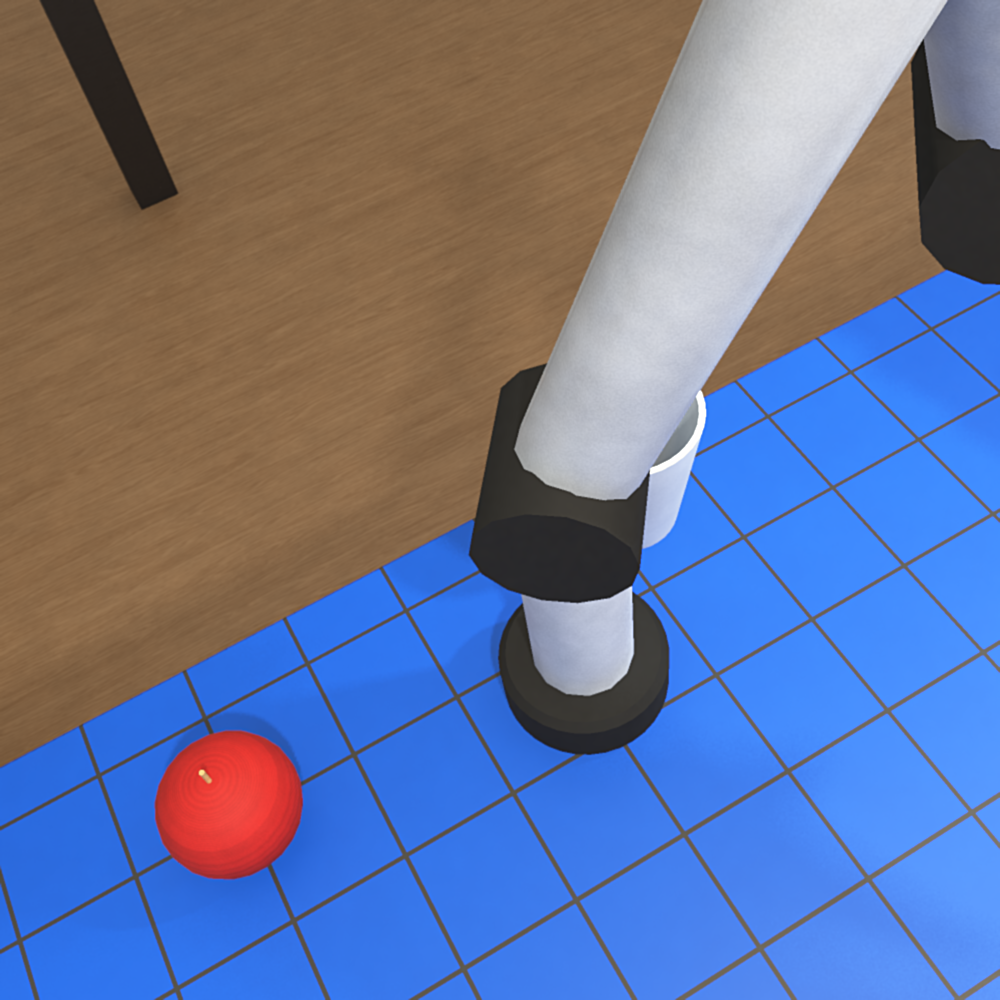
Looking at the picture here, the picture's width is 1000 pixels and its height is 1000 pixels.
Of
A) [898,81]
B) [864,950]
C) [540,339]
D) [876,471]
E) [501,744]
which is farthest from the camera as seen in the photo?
[898,81]

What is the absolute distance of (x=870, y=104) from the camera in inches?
10.47

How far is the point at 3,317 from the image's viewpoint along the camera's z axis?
1880mm

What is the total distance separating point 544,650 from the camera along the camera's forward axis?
20.70 inches

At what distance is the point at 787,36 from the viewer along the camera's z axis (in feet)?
0.817

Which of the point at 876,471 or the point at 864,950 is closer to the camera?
the point at 864,950

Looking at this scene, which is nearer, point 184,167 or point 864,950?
point 864,950

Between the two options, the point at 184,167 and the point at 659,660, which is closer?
the point at 659,660

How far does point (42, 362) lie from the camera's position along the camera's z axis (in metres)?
1.815

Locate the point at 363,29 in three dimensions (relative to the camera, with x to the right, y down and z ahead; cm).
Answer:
(-25.9, -89.1, 220.6)

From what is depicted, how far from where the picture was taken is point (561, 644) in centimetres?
50.9

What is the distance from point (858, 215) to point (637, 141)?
0.391 metres

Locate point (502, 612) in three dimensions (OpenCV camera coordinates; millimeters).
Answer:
(1, 60, 620)

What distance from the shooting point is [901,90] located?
194.8 cm

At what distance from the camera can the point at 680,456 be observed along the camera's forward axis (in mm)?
557

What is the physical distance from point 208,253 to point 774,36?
5.813 ft

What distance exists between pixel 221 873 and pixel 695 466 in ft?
1.082

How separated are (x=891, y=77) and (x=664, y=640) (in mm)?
345

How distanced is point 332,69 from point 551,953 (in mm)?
1936

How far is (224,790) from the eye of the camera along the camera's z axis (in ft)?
1.695

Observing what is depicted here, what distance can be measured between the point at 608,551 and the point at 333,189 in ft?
5.483

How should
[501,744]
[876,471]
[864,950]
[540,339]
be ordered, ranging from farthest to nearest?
[540,339], [876,471], [501,744], [864,950]

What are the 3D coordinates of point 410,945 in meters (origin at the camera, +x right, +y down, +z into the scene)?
(-0.041, 0.203, 0.531)
